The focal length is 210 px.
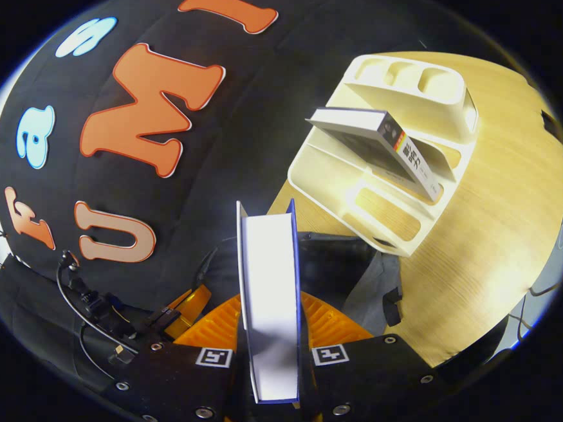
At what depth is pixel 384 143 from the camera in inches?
8.56

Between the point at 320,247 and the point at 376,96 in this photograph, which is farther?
the point at 320,247

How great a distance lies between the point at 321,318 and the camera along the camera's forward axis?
0.102 m

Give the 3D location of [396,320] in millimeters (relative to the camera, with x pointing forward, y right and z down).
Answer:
(279, 211, 221)

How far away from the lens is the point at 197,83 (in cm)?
41.5

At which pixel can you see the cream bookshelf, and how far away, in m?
(366, 204), 0.444 m

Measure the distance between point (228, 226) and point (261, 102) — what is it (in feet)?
1.641

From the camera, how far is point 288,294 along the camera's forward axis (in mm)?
121

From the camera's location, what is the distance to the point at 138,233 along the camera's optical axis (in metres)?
0.564

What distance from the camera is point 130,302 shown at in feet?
2.273

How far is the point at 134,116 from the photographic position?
384mm

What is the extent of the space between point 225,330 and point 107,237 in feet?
2.270

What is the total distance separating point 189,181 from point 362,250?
0.511 m

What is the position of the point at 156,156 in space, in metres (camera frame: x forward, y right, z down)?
(0.476, -0.340, -0.171)

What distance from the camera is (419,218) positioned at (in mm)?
329

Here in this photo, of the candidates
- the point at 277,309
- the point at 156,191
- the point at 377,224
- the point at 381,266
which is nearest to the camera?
the point at 277,309

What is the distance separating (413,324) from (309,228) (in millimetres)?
410

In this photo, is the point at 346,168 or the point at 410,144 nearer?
the point at 410,144

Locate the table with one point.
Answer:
(489,242)
